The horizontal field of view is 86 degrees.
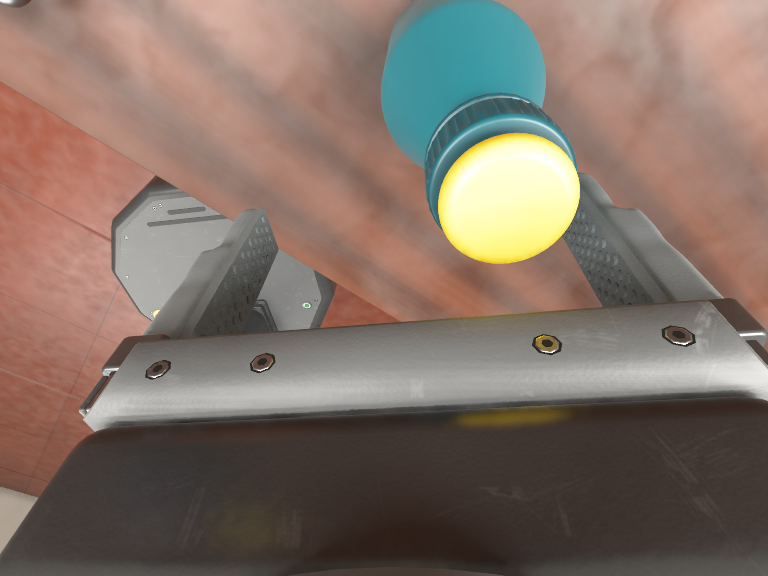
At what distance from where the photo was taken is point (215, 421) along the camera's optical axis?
0.228ft

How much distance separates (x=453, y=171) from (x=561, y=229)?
24mm

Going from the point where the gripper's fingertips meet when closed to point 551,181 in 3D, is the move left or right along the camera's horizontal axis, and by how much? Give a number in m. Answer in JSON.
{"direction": "right", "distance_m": 0.020}

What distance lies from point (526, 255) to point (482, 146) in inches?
0.93

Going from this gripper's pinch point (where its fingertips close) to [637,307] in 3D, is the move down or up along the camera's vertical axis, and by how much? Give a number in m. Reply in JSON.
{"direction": "down", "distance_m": 0.032}

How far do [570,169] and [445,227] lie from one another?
0.078 feet

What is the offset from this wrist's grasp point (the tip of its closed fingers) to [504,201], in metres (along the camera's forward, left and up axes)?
(-0.086, -0.012, -0.013)

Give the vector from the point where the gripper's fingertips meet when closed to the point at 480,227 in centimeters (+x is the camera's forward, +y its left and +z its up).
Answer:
(-8.3, -0.9, -1.7)

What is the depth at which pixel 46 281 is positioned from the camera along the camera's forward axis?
4.346 feet

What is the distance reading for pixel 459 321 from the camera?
0.077 meters

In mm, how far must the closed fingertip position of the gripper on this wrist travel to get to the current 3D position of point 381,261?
129

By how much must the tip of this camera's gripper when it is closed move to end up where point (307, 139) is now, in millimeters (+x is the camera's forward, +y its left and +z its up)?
(77, 54, 57)

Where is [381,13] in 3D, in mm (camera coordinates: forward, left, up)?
(199, 1, 133)

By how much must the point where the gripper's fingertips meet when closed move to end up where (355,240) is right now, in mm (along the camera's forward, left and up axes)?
(119, 29, 4)

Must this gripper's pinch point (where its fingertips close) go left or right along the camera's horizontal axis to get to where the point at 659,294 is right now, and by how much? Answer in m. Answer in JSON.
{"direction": "right", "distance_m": 0.053}

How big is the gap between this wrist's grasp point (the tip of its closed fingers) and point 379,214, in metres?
0.108

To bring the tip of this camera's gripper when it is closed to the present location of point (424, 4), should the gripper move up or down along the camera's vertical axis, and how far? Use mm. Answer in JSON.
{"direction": "up", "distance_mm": 72}

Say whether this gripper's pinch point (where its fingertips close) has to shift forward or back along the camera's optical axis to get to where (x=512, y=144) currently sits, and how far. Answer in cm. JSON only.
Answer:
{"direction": "back", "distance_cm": 9.1}

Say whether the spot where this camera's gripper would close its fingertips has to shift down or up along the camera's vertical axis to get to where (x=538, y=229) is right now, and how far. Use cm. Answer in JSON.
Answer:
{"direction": "down", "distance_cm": 1.7}

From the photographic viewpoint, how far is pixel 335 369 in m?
0.072
